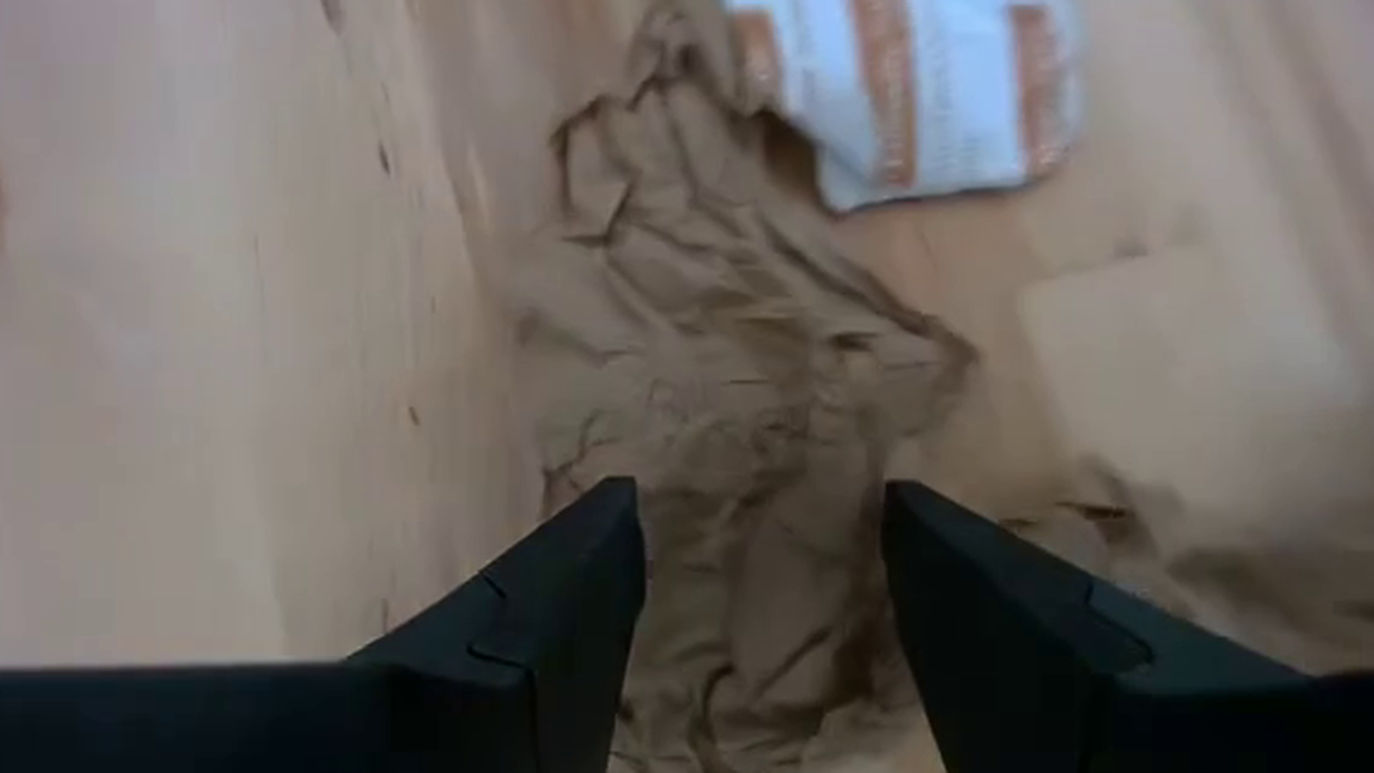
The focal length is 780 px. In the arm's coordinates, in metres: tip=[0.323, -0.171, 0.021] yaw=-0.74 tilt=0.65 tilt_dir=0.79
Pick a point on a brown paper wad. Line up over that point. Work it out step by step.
Brown paper wad: at (750, 544)
Where the gripper would land: (756, 536)
Gap right in the picture ≈ -0.001 m
Gap up in the picture ≈ -0.001 m
Picture right, in the arm's axes = (cos(yaw), sin(yaw)) = (cos(-0.74), sin(-0.74)) = (0.738, -0.674)
Picture up, in the arm's axes = (-sin(yaw), cos(yaw)) = (0.674, 0.738)
Move = gap right × picture right + gap up × picture up = -0.001 × (0.738, -0.674) + (-0.001) × (0.674, 0.738) = (-0.001, 0.000) m
Goal = tip + move = (0.323, -0.171) + (-0.001, 0.000) = (0.322, -0.171) m
Length of the move = √((-0.001)² + 0.000²) = 0.001 m
Lined up before moving (within 0.02 m)? 0.001 < 0.02, so yes
